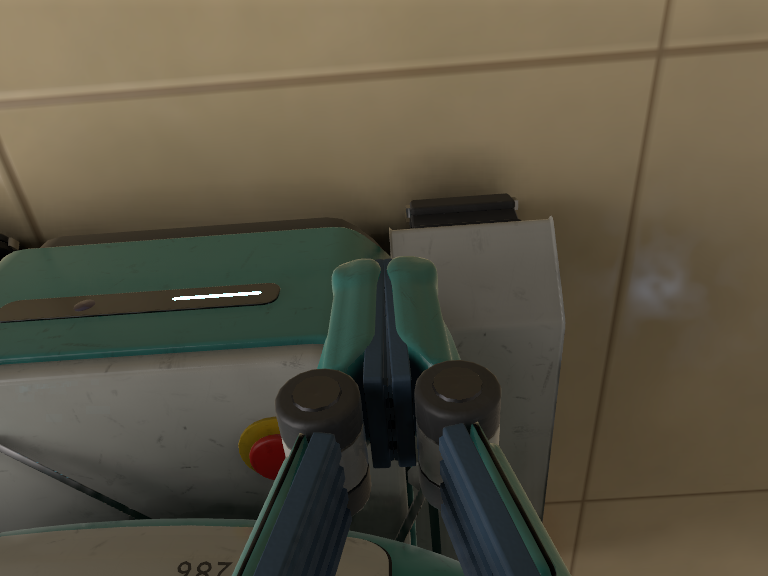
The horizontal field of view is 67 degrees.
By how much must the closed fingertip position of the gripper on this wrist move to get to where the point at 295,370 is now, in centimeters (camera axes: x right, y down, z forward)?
(-4.5, 3.1, 15.5)

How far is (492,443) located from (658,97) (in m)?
0.422

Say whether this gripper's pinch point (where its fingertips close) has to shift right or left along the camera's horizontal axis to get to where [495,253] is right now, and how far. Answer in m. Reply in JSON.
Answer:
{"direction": "right", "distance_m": 0.069}

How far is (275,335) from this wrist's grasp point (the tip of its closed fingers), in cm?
17.3

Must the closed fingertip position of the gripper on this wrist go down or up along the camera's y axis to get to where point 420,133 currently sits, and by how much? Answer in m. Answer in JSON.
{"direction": "up", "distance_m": 0.129}

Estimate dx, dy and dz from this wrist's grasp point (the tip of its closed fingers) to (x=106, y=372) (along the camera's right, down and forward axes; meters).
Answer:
(-0.140, 0.032, 0.156)

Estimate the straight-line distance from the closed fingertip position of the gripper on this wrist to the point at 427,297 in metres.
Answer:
0.016

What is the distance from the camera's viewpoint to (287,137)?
1.475ft

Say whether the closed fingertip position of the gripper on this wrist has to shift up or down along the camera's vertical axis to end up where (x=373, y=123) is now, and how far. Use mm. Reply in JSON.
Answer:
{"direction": "up", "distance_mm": 136}

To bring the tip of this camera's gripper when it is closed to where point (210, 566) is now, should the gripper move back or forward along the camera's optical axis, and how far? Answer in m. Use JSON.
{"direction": "forward", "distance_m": 0.106}

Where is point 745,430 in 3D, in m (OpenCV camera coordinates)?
(0.390, 0.154, 0.628)

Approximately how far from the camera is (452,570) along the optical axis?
0.283 meters

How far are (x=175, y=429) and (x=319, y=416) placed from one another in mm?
244

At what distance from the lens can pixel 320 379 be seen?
0.338 feet

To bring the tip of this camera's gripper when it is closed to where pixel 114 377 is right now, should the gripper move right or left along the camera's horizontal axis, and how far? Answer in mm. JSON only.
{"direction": "left", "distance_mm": 136}

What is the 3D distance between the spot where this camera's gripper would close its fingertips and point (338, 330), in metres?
0.021

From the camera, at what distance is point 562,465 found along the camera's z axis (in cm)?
65.3

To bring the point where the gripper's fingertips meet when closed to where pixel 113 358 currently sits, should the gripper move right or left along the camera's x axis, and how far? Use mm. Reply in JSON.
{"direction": "left", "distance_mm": 140}

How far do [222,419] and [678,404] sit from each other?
1.624 feet

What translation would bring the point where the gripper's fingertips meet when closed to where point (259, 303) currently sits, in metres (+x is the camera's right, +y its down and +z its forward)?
(-0.070, -0.002, 0.187)
